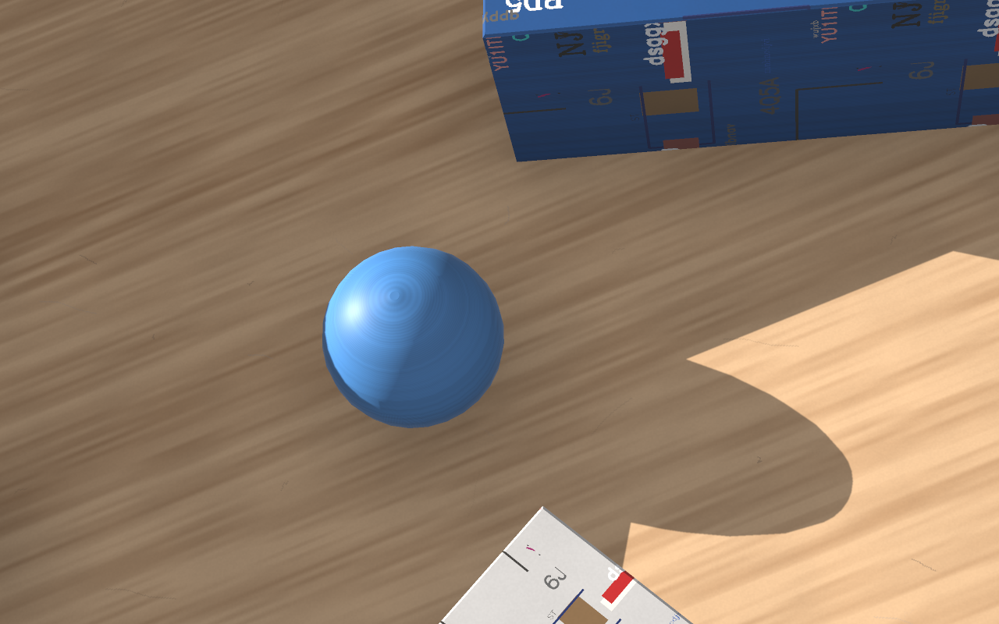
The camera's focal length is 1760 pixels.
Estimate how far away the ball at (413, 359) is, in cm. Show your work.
True size ~ 5.5 cm
Edges: (413, 246), (413, 427)
Apparent size = 427 - 246 = 181 px
Distance = focal length * true size / apparent size = 1760 * 5.5 / 181 = 53.5 cm
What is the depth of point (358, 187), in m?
0.612
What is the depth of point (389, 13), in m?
0.644
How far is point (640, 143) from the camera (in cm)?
59.5
